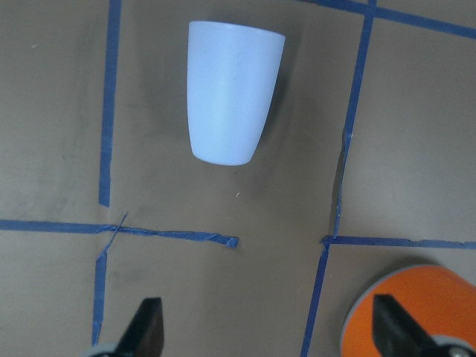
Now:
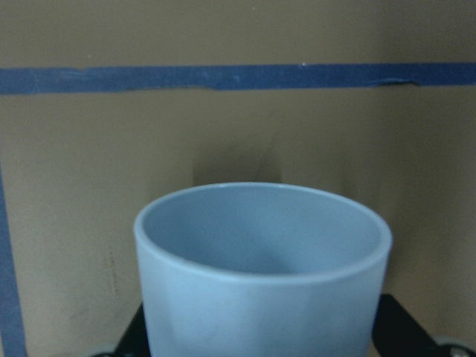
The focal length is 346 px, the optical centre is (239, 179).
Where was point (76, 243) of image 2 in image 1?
[147, 51]
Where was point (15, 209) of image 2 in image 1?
[122, 27]
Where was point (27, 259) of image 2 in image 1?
[123, 54]
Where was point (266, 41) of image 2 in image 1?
out of view
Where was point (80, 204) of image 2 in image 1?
[153, 31]
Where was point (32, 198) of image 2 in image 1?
[131, 23]
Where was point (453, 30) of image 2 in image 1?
out of view
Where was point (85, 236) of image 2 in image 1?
[152, 48]
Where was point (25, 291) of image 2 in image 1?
[119, 70]
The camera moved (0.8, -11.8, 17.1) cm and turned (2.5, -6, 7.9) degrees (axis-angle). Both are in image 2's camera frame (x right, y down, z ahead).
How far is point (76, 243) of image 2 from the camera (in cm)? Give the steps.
In image 1: (147, 51)
Lens distortion: small
Without the rotation = (147, 51) rotated by (-2.5, 6, -7.9) degrees = (171, 82)
Shift in y = 82 - 243 = -161 px
Pixels from centre = 82 - 179 = -97 px
Depth = (focal length × move down - pixels from centre × move ahead) / shift = (346 × (-11.8) - (-97) × 17.1) / (-161) = (-4082.8 - (-1658.7)) / (-161) = -2424.1 / (-161) = 15.1 cm
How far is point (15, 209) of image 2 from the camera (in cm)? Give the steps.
In image 1: (122, 27)
Lens distortion: small
Without the rotation = (122, 27) rotated by (-2.5, 6, -7.9) degrees = (145, 63)
Shift in y = 63 - 209 = -146 px
Pixels from centre = 63 - 179 = -116 px
Depth = (focal length × move down - pixels from centre × move ahead) / shift = (346 × (-11.8) - (-116) × 17.1) / (-146) = (-4082.8 - (-1983.6)) / (-146) = -2099.2 / (-146) = 14.4 cm
